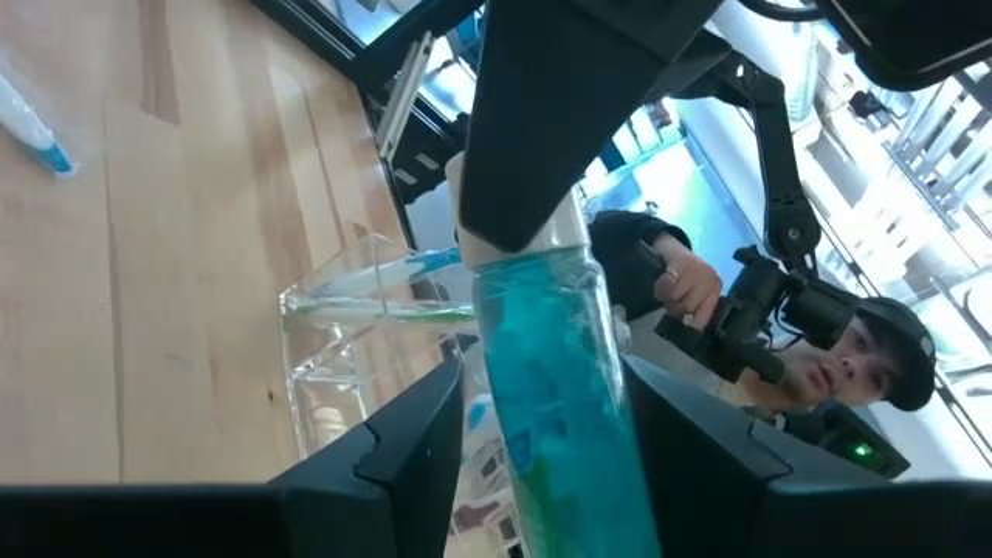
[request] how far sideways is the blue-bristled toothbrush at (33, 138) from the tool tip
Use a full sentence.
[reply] Lining my fingers up with the blue-bristled toothbrush at (33, 138) takes a sideways move of 21.9cm to the left.
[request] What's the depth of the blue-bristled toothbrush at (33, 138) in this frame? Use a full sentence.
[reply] Measured from the camera, the blue-bristled toothbrush at (33, 138) is 22.3cm away.
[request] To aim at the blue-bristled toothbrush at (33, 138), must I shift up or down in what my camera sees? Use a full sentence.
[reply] In the camera picture, the vertical way to aim at the blue-bristled toothbrush at (33, 138) is up.
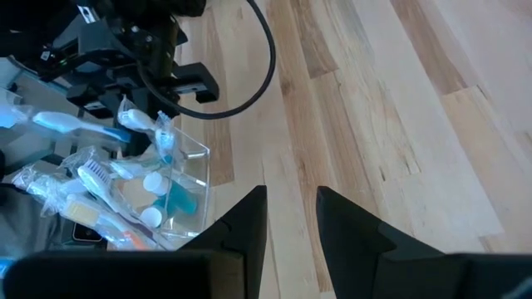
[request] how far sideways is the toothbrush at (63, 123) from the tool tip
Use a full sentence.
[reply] Lining my fingers up with the toothbrush at (63, 123) takes a sideways move of 18.4cm to the left.
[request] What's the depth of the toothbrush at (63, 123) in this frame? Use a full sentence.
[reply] Measured from the camera, the toothbrush at (63, 123) is 22.9cm away.
